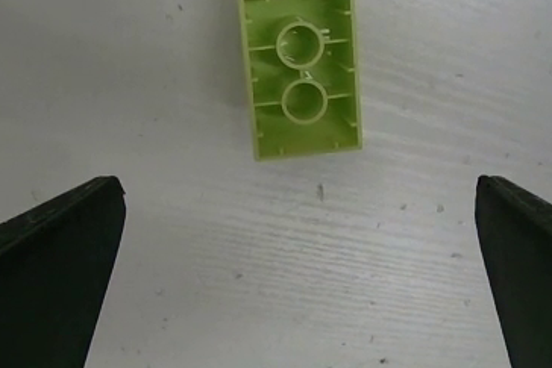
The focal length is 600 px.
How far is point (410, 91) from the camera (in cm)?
19.5
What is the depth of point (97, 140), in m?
0.182
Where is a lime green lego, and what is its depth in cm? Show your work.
Location: (299, 29)
Edges: (246, 75), (355, 68)
Span in the image = √((355 - 246)² + (75 - 68)²) = 109 px
Physical span ≈ 3.1 cm
Depth = focal length × physical span / span in the image = 600 × 3.1 / 109 = 17.1 cm
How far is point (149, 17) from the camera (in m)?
0.176
